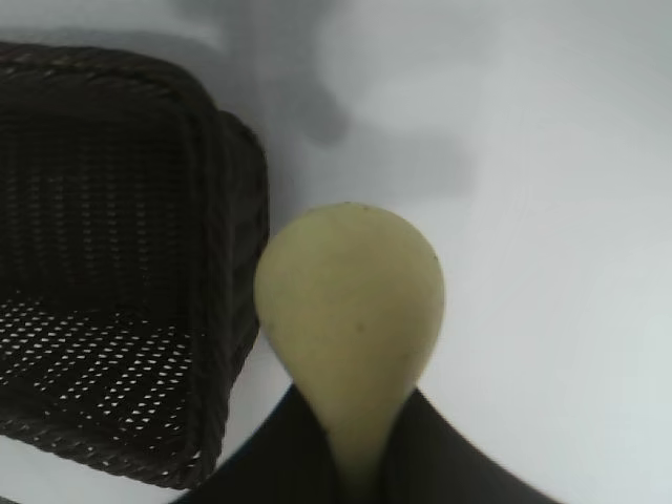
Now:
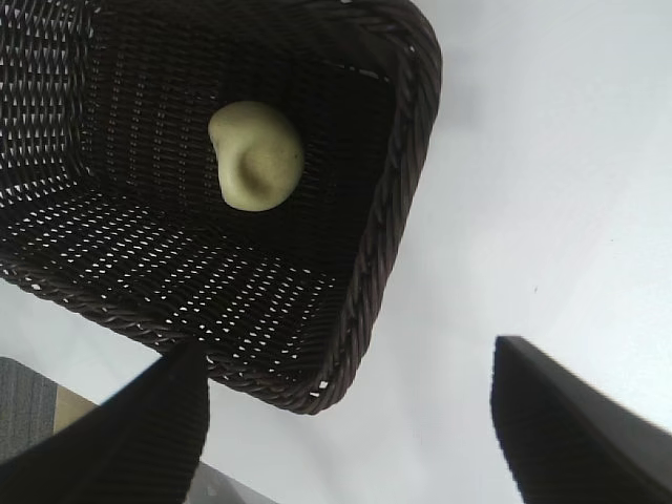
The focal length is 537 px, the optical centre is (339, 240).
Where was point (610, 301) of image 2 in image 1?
[582, 318]
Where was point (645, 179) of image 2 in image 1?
[607, 186]
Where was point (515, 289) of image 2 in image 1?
[481, 310]
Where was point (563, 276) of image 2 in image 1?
[530, 294]
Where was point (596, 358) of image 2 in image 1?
[573, 380]
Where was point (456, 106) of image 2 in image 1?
[407, 121]
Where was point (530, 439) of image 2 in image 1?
on the gripper
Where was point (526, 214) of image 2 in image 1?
[487, 230]
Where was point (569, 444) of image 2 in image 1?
on the gripper
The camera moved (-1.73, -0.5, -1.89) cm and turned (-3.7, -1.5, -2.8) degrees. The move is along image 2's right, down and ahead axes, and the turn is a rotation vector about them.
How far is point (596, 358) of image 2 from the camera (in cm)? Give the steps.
In image 1: (573, 380)
Lens distortion: small
With the camera's turn undone = (573, 380) rotated by (3.7, 1.5, 2.8) degrees = (580, 356)
Parallax in x = 580 - 596 = -16 px
Pixels from centre = 580 - 339 = 241 px
Depth = (focal length × move right - pixels from centre × move ahead) / parallax = (537 × (-1.73) - 241 × (-1.89)) / (-16) = (-929.01 - (-455.49)) / (-16) = -473.52 / (-16) = 29.6 cm
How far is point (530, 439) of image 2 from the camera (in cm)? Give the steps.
In image 1: it moves with the camera, so can't triangulate
Depth ≈ 10.1 cm
